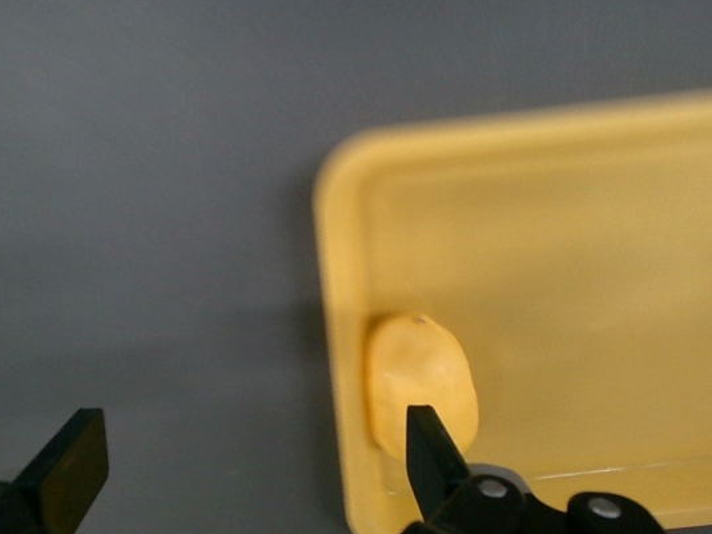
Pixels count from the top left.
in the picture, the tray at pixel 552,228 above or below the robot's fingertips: above
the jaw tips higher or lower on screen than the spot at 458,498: higher
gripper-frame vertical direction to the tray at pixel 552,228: up
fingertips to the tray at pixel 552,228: 0.23 m
